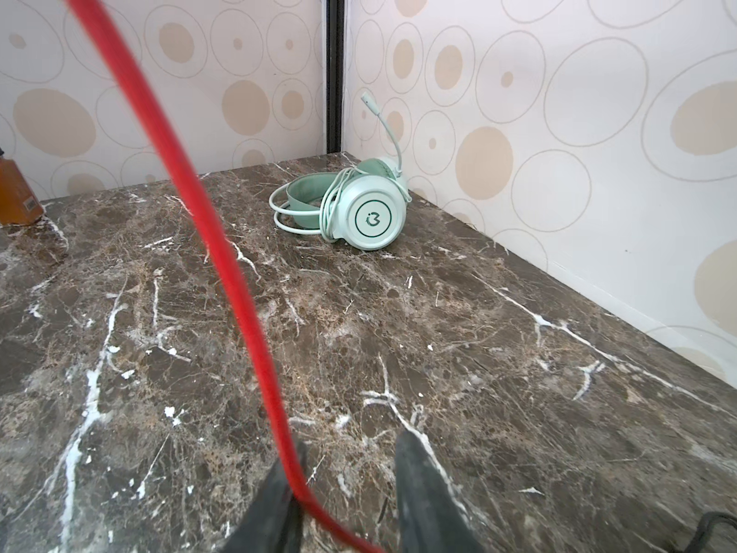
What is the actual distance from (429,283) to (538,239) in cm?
18.4

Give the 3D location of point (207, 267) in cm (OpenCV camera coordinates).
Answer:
(-21.6, -1.2, 40.4)

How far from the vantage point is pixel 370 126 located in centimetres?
70.8

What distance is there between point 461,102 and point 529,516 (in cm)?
51.1

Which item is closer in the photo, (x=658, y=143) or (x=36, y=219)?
(x=658, y=143)

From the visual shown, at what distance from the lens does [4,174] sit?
0.40 meters

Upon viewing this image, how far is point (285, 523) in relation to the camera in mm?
61

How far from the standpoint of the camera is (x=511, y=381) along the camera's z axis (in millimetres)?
316

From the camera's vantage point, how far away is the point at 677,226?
348 mm

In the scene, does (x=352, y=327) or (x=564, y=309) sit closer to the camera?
(x=352, y=327)

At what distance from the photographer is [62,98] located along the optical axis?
0.50m

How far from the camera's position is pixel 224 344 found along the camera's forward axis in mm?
315

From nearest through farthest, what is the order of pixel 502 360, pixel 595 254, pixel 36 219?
pixel 502 360 → pixel 595 254 → pixel 36 219

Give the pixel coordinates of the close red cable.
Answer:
(216,249)

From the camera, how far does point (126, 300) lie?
0.35 metres

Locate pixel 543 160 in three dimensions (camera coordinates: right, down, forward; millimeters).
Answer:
(238, -149, 437)

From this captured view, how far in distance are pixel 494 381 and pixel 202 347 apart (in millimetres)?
294

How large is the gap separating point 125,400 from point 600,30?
591mm
